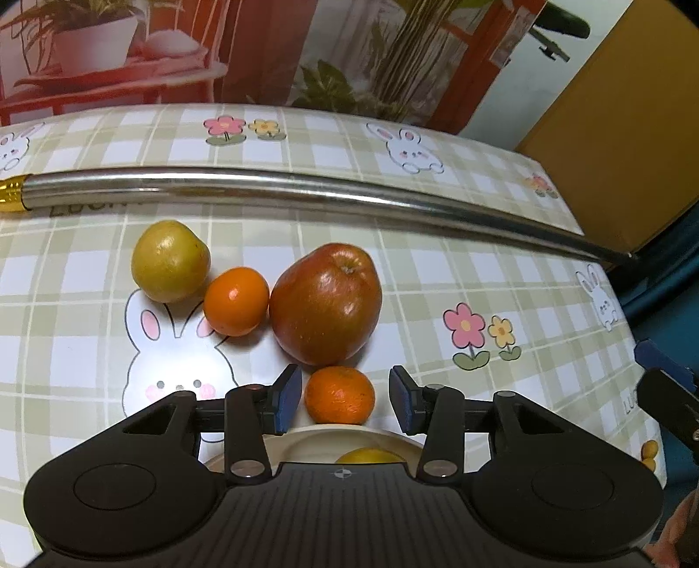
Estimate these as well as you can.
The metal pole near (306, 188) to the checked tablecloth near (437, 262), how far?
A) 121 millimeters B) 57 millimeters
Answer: A) 121 millimeters
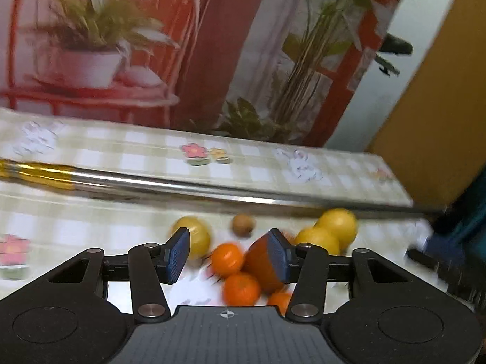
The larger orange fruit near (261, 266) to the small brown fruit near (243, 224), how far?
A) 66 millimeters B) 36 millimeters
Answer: A) 66 millimeters
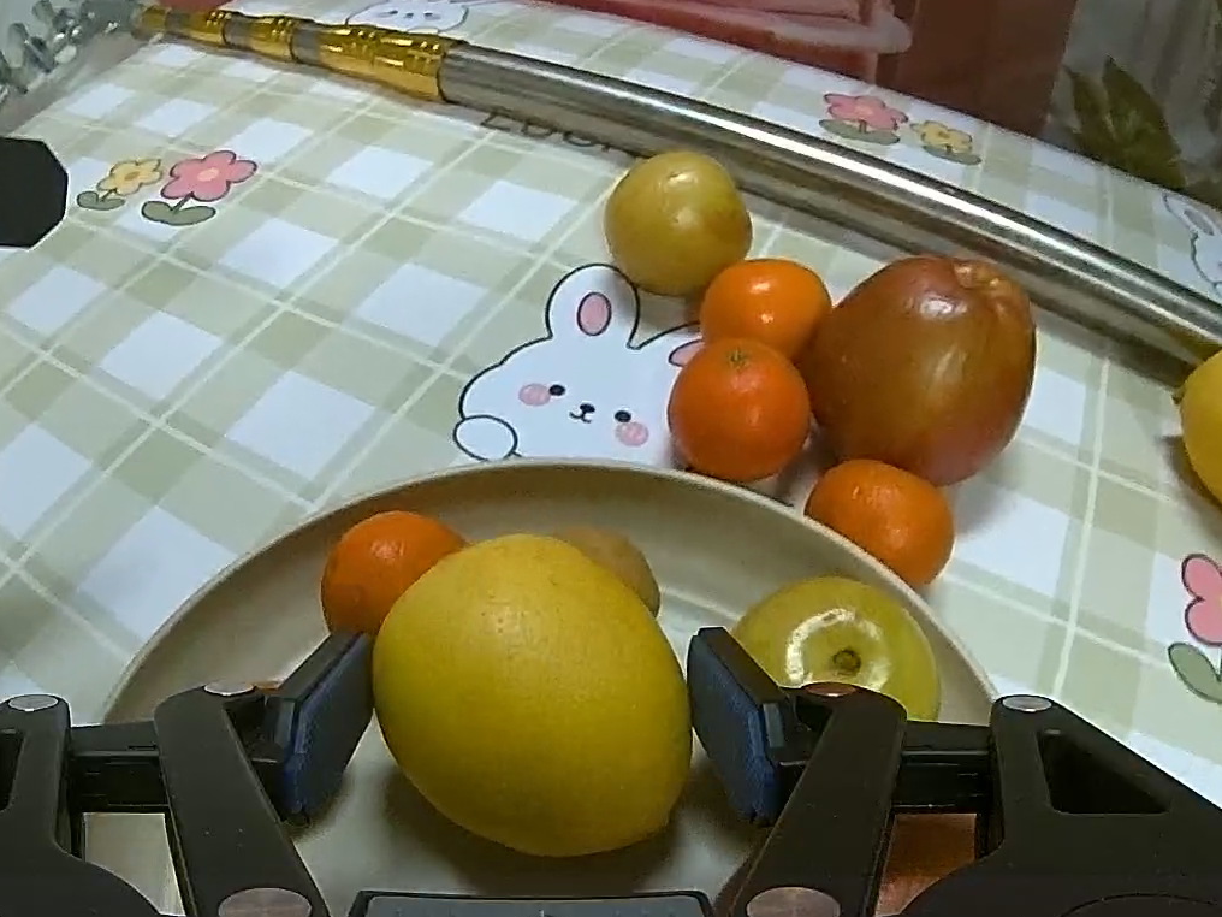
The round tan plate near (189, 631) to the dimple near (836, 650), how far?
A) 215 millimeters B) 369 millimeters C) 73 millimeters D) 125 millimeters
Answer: D) 125 millimeters
